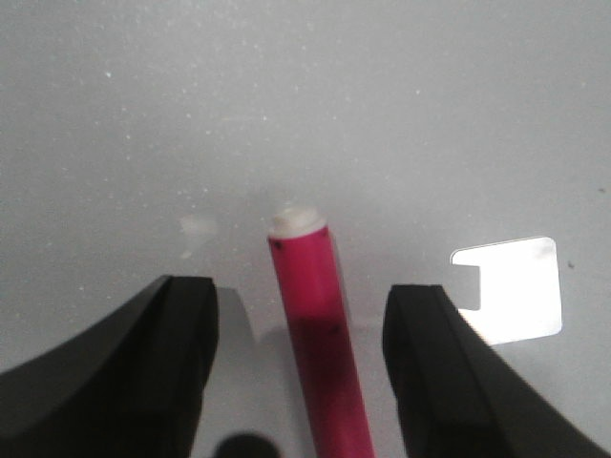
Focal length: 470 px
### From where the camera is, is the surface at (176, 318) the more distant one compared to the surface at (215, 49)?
no

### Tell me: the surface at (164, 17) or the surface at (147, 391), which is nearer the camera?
the surface at (147, 391)

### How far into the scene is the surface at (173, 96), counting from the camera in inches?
4.8 inches

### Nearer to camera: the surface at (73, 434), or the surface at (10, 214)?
the surface at (73, 434)

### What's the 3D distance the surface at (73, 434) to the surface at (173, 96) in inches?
3.2 inches

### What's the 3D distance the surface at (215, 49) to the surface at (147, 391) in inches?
3.2 inches

